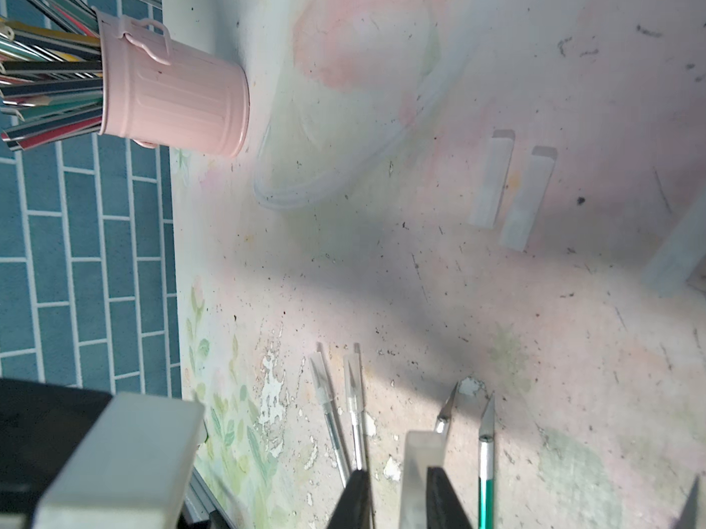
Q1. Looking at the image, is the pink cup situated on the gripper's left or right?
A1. Left

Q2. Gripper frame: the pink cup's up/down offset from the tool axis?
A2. 9.9 cm up

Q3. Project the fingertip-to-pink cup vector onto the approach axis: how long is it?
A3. Around 27.7 cm

